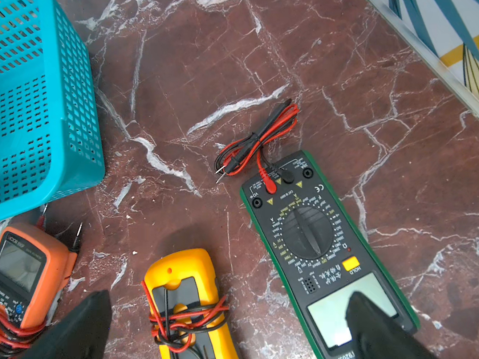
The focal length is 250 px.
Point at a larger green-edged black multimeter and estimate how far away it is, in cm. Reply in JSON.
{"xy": [325, 260], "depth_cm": 21.8}
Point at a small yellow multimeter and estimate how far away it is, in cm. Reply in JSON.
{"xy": [192, 337], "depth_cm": 21.9}
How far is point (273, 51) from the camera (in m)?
0.296
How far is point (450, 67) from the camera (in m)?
0.294
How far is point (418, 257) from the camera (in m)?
0.227
